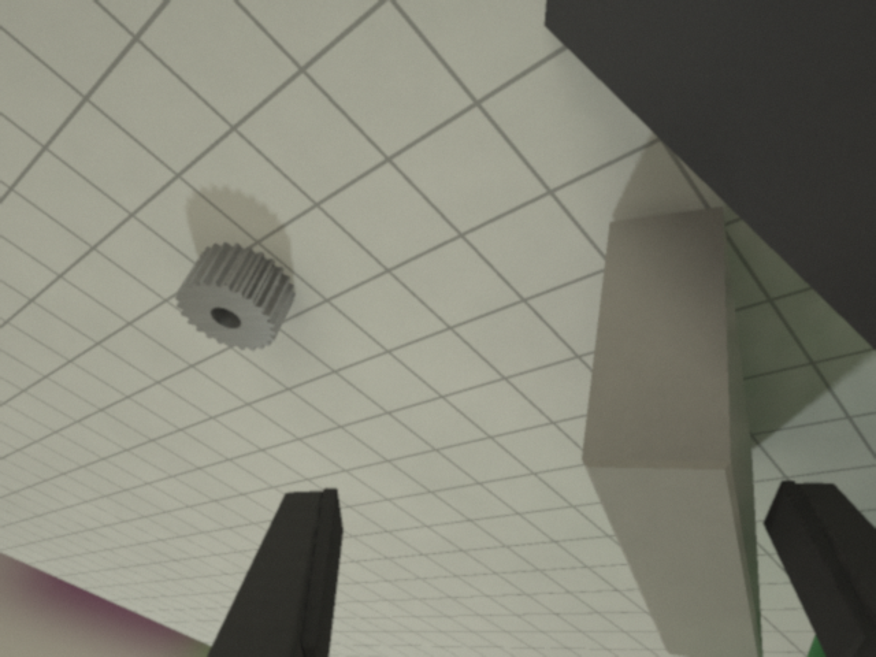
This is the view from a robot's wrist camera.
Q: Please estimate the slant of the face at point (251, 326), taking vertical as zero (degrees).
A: 90
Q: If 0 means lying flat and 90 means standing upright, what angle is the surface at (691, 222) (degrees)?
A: 90
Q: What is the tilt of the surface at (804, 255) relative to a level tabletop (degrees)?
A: 55
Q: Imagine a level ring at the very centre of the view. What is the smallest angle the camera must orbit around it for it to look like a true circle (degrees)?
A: 53
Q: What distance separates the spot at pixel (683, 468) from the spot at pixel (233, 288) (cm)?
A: 10.7
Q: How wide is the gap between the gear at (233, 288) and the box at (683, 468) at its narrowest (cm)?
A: 8.0
